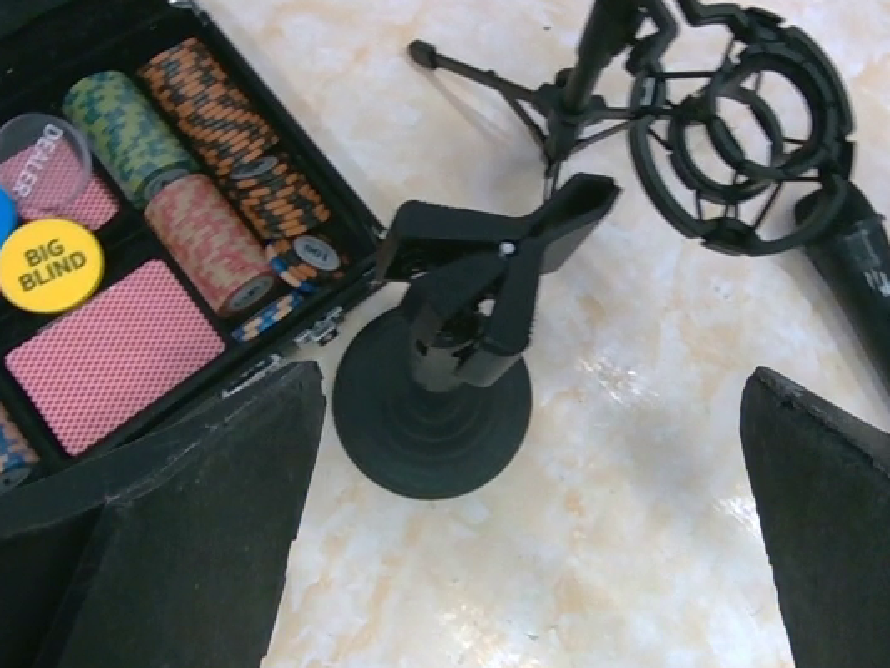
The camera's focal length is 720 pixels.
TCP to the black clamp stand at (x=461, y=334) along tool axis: 4cm.
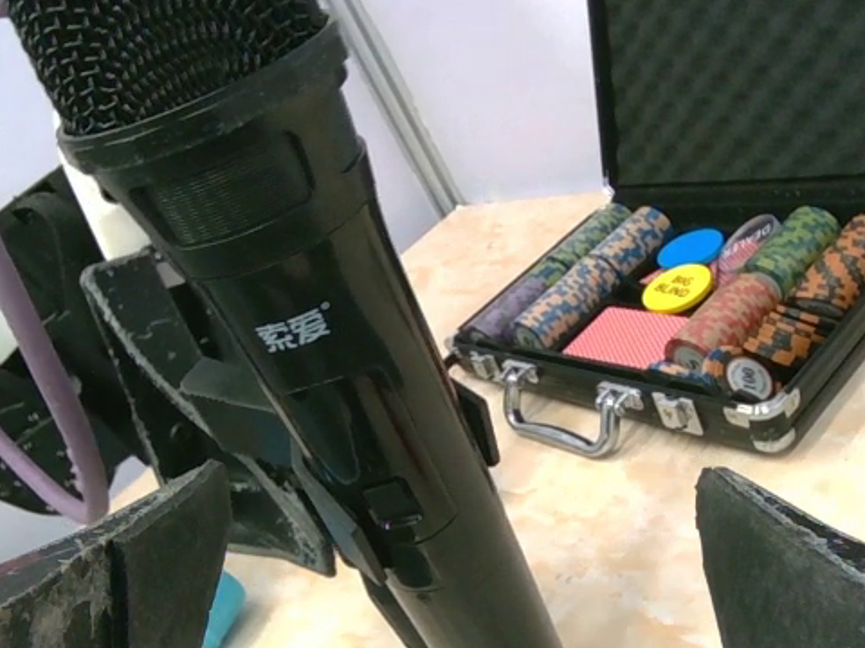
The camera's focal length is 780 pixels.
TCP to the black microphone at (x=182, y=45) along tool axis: 4cm.
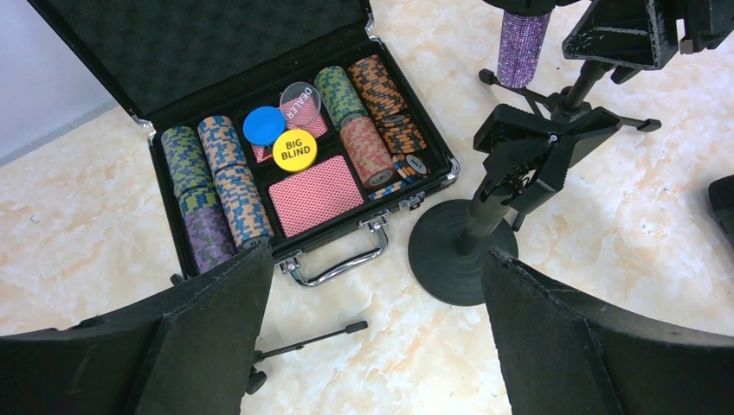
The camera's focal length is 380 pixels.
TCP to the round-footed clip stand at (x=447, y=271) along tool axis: 11cm.
